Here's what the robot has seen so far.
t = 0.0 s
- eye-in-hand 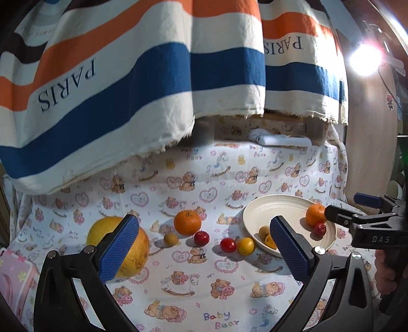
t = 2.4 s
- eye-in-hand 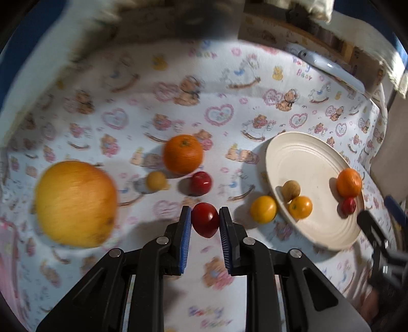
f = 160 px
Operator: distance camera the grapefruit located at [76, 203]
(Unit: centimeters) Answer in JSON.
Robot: {"result_cm": 8.3}
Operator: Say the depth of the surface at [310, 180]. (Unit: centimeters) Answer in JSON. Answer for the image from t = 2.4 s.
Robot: {"result_cm": 19.2}
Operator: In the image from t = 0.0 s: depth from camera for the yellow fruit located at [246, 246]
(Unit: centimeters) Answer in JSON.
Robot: {"result_cm": 20.9}
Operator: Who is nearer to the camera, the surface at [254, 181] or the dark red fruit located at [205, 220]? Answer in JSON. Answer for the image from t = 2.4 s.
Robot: {"result": "dark red fruit located at [205, 220]"}
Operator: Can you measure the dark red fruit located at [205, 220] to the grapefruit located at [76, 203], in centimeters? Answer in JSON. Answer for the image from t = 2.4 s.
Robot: {"result_cm": 9.8}
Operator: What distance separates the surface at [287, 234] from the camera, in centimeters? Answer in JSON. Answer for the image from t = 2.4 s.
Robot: {"result_cm": 15.1}
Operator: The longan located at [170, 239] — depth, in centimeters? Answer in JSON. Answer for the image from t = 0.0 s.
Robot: {"result_cm": 23.4}
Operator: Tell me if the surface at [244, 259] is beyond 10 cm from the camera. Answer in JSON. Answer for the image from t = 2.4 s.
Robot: {"result": false}
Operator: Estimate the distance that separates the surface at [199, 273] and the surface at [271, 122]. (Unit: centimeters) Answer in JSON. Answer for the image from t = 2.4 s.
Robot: {"result_cm": 21.3}
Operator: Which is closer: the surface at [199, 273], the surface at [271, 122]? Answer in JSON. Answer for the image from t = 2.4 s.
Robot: {"result": "surface at [199, 273]"}
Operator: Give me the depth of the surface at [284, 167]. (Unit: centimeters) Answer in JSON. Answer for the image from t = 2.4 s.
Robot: {"result_cm": 19.9}
